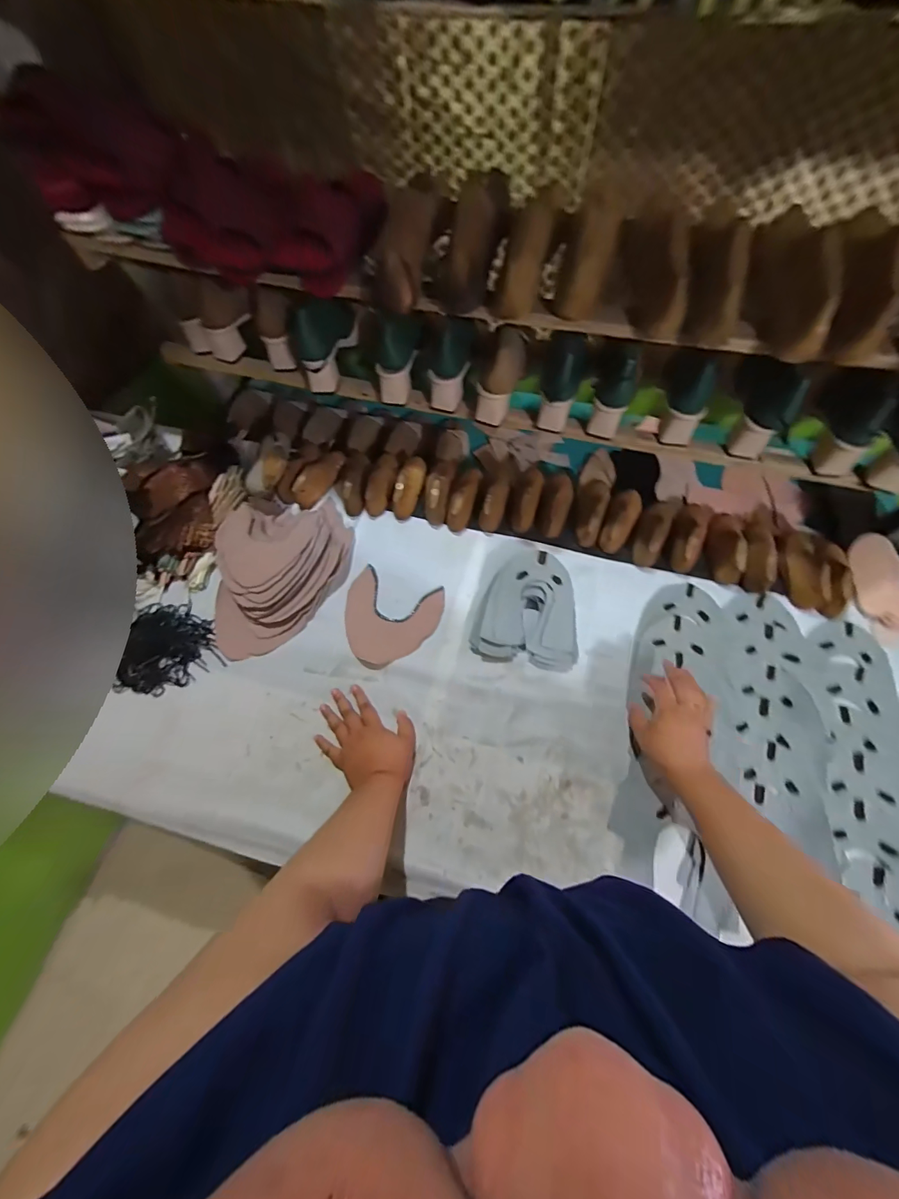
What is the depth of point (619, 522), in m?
0.724
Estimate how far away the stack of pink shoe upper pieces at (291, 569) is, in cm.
74.3
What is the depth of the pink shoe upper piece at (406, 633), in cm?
72.0
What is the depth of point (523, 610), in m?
0.670
